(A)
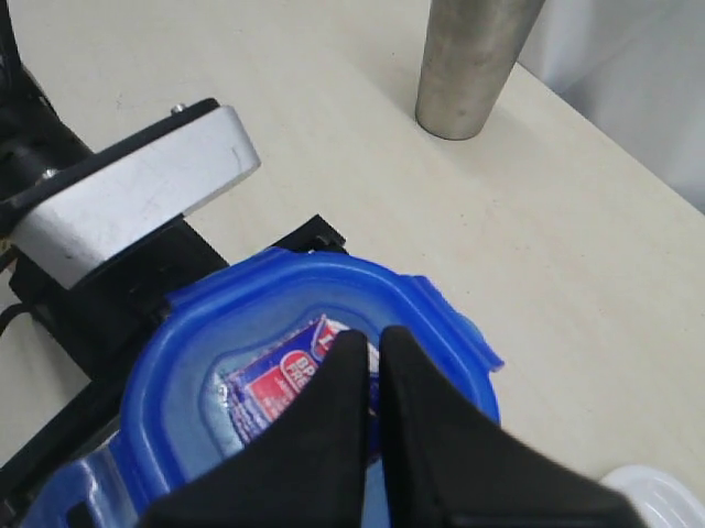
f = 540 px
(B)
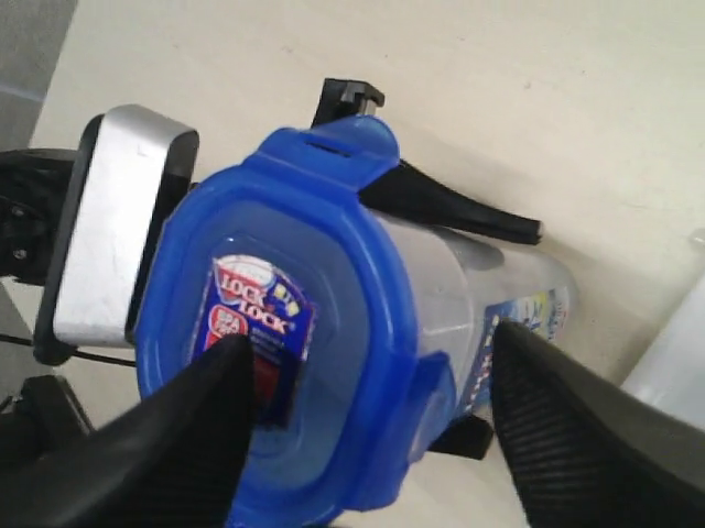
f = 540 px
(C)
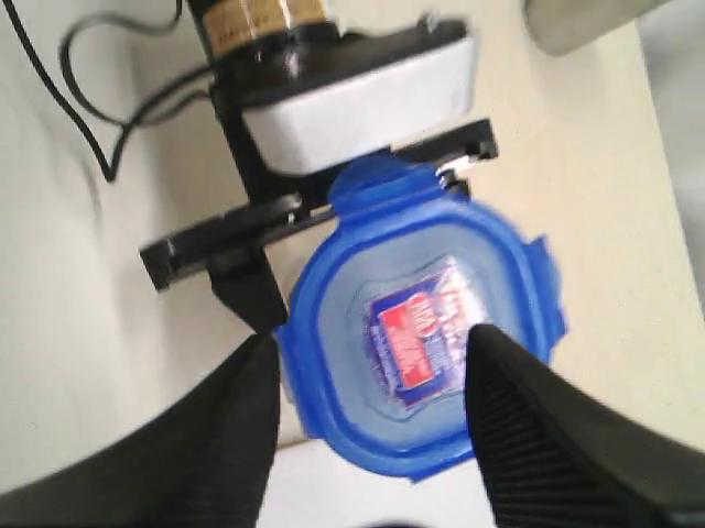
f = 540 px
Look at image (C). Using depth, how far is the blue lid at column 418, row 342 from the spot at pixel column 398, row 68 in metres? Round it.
The vector from the blue lid at column 418, row 342 to the spot at pixel column 398, row 68 has a length of 0.09 m.

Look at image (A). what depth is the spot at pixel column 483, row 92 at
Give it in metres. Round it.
In camera coordinates, the spot at pixel column 483, row 92 has a depth of 0.44 m.

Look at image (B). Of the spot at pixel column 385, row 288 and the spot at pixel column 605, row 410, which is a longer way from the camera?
Comparing the spot at pixel column 385, row 288 with the spot at pixel column 605, row 410, the object at greater depth is the spot at pixel column 385, row 288.

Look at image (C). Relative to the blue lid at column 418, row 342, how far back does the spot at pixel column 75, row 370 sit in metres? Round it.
Subtracting the depth of the blue lid at column 418, row 342 from that of the spot at pixel column 75, row 370 gives 0.10 m.

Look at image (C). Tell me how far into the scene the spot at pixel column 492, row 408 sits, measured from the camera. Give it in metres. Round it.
The spot at pixel column 492, row 408 is at a depth of 0.10 m.

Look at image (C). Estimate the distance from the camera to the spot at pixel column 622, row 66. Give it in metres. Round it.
The range from the camera to the spot at pixel column 622, row 66 is 0.54 m.

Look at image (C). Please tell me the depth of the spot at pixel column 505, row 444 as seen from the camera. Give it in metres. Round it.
The image puts the spot at pixel column 505, row 444 at a depth of 0.09 m.

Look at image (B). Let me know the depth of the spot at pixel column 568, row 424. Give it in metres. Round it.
Along the camera's viewing axis, the spot at pixel column 568, row 424 is 0.08 m out.

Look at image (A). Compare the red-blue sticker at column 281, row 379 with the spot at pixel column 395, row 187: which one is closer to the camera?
Out of the red-blue sticker at column 281, row 379 and the spot at pixel column 395, row 187, closest to the camera is the red-blue sticker at column 281, row 379.

